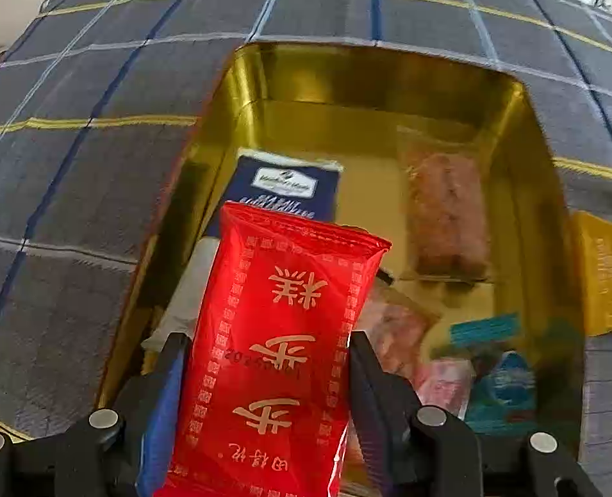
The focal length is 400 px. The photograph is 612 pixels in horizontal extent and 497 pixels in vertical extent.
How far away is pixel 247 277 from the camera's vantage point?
0.12 m

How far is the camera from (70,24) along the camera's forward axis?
35.0 centimetres

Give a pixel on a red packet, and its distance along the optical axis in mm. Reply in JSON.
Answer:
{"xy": [280, 351], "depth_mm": 110}

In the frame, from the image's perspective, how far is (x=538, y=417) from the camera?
0.14m

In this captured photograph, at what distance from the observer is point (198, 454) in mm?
93

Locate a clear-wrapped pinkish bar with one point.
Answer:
(450, 215)

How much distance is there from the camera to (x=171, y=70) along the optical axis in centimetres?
28.0

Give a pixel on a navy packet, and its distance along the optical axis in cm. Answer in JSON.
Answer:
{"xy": [289, 183], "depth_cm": 19.1}

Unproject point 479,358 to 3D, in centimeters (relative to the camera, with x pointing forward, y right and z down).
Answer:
(14.9, 7.3, 4.5)

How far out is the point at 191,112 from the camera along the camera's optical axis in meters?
0.25

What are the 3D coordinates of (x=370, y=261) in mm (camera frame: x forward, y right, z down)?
(127, 21, 4)

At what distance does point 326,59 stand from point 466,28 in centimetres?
19.4

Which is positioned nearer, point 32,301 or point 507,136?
point 32,301

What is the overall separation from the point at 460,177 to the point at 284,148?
0.341 feet

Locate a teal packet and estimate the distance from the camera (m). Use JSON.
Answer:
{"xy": [495, 370], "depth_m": 0.141}

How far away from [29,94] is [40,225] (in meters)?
0.17

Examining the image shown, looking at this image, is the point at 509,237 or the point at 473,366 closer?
the point at 473,366

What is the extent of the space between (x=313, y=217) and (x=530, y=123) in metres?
0.13

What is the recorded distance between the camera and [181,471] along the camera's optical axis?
9.1cm

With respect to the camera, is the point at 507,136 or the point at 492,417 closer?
the point at 492,417

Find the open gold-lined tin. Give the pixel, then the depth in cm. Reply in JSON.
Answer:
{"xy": [514, 113], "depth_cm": 20.6}

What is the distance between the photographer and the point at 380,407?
8.4cm
